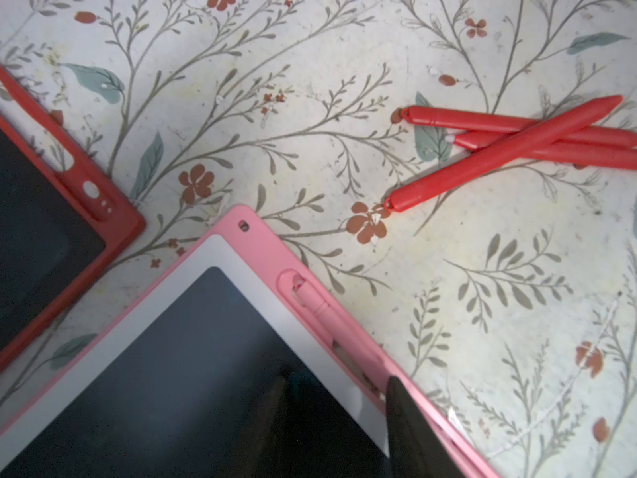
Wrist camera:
What's the along-axis gap between the gripper tips and the pink stylus seen at [315, 306]?
Answer:
2.0 cm
